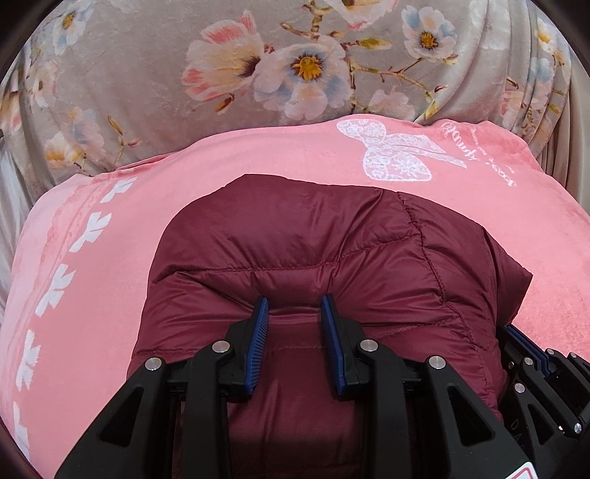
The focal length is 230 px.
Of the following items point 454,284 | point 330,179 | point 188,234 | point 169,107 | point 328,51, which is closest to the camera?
point 454,284

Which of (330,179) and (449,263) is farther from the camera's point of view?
(330,179)

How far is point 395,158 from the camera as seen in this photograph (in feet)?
1.04

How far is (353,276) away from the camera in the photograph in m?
0.12

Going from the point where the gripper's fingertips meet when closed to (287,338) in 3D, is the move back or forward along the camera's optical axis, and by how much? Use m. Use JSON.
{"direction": "back", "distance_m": 0.021}

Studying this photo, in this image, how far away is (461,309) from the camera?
92 mm

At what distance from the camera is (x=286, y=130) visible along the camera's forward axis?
0.45 metres

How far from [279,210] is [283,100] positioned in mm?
421

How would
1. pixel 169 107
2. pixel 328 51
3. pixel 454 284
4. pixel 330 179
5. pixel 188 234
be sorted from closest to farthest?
pixel 454 284
pixel 188 234
pixel 330 179
pixel 328 51
pixel 169 107

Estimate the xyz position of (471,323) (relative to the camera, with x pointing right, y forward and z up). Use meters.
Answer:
(0.090, 0.086, -0.039)

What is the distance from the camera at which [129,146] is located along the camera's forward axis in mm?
427

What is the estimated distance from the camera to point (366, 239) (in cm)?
12.4

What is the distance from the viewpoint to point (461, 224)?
119 mm

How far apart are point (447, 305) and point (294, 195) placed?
0.11m

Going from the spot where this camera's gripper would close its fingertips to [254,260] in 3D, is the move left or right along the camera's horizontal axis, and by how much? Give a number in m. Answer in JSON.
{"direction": "left", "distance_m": 0.022}

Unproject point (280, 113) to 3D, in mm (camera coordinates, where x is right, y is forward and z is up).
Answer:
(-35, 454, 304)

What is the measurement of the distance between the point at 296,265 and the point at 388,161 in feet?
0.91

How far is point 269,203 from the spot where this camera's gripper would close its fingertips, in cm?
6.3

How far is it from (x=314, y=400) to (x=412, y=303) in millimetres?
64

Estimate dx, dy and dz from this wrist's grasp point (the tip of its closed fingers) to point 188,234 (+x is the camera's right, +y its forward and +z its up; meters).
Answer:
(-0.067, 0.002, 0.043)

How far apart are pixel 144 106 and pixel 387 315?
572 millimetres

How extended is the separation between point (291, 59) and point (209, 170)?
0.28 metres

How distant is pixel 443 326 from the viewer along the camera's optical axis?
0.09m

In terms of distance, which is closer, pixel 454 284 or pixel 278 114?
pixel 454 284

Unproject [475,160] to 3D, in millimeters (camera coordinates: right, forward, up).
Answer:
(355, 326, 172)

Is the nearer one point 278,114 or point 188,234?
point 188,234

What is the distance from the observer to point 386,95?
16.56 inches
